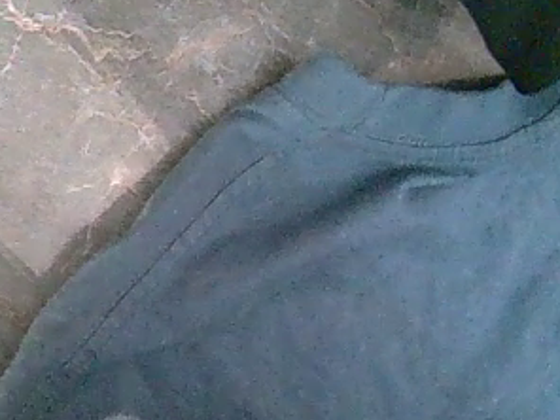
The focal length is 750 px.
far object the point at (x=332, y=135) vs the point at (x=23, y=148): The point at (x=332, y=135)
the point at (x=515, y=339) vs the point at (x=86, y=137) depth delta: 4 inches
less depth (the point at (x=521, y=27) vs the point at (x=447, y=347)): The point at (x=521, y=27)
